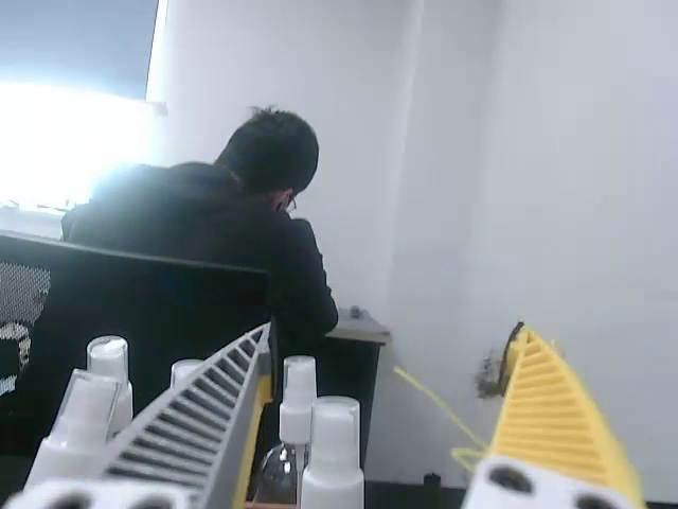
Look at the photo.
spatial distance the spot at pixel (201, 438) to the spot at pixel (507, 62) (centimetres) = 144.9
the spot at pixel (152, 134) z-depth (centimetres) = 164.4
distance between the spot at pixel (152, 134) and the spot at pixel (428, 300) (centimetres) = 106.9
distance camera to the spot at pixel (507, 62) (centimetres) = 132.5
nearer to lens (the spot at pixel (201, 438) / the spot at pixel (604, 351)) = spot at pixel (201, 438)
